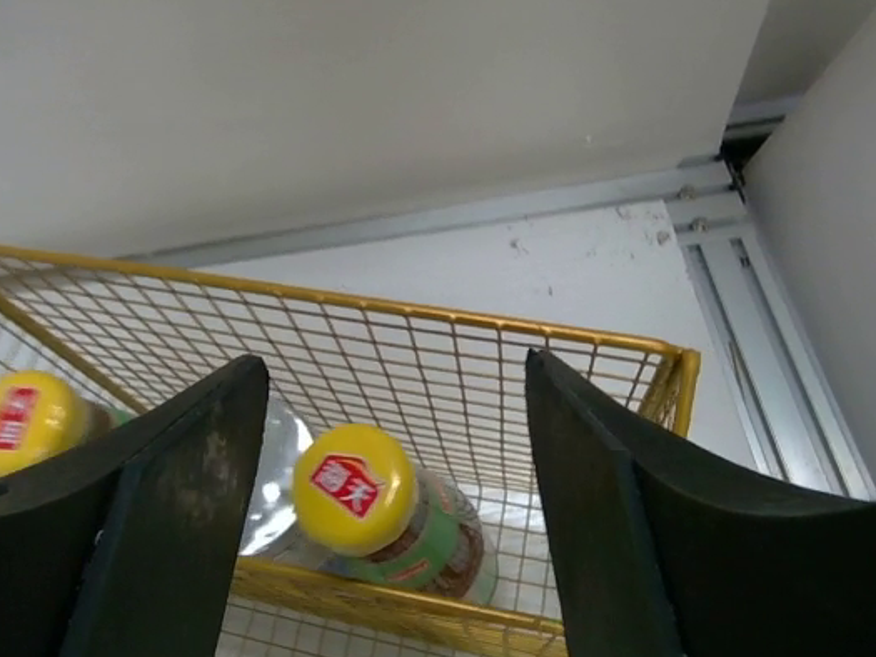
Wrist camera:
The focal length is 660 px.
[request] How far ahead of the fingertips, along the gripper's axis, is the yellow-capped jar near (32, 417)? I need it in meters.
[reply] Close to 0.011 meters.
